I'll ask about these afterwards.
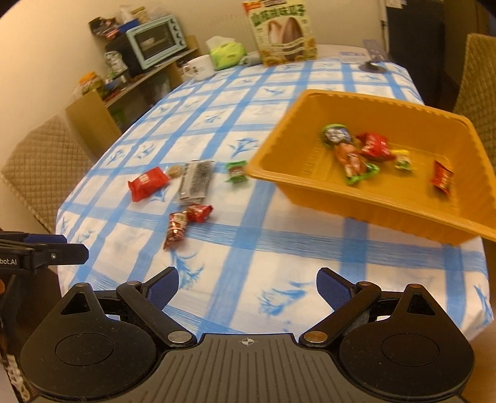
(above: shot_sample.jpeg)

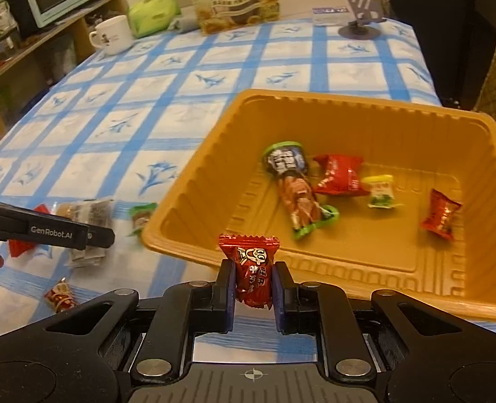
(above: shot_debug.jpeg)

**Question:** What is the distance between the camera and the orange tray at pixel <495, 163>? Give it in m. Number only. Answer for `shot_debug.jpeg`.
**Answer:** 0.236

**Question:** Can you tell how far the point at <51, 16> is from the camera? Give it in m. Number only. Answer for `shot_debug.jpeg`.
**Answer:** 1.089

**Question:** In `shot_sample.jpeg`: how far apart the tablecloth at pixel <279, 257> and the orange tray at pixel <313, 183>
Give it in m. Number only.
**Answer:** 0.084

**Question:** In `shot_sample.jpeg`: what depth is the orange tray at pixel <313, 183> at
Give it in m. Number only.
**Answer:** 0.195

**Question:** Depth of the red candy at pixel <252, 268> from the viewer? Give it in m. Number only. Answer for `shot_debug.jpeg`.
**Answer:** 0.133

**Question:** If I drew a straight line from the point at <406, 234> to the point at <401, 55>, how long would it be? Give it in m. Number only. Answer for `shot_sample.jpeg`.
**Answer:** 1.023

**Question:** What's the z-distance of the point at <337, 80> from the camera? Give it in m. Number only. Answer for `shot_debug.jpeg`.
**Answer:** 0.476

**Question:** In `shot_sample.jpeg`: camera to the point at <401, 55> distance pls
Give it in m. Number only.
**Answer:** 0.686

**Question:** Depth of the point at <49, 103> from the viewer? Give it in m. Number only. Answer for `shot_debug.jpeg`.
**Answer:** 0.636

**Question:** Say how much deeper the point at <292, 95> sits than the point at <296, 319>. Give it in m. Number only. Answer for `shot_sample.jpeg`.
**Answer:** 0.275

